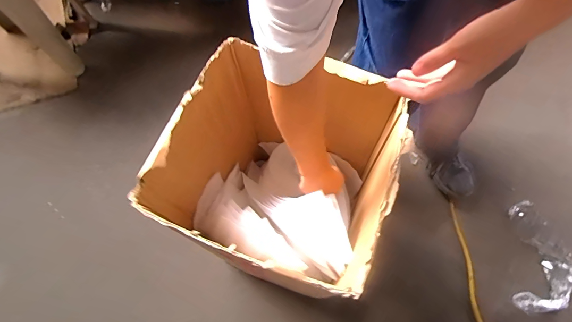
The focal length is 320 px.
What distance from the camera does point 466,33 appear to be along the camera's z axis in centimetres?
29.0

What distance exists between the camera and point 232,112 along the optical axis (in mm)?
617

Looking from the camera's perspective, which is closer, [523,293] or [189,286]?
[523,293]

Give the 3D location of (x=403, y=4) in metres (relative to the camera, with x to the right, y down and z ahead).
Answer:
(0.159, -0.213, 0.433)

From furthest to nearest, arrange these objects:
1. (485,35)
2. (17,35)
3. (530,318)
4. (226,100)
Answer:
(17,35)
(530,318)
(226,100)
(485,35)

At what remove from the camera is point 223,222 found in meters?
0.521

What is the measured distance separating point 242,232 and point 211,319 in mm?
633

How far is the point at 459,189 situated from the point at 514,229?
193 mm

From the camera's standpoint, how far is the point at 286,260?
0.538 m

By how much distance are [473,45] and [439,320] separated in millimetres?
789

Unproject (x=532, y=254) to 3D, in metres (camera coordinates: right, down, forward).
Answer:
(0.666, 0.253, 0.857)

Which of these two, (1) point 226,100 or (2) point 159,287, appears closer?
(1) point 226,100

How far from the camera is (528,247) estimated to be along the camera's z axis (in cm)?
86.8

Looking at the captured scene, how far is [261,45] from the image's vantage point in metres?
0.293

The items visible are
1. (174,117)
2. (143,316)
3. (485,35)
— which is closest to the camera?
(485,35)

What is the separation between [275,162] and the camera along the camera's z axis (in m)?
0.765

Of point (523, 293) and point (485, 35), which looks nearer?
point (485, 35)

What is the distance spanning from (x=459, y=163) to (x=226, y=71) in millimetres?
721

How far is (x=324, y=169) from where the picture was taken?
48.6 cm

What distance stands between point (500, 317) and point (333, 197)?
2.045 feet

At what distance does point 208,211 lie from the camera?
0.632m

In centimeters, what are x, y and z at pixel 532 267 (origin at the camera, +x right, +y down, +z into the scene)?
(65.6, 28.2, 84.5)
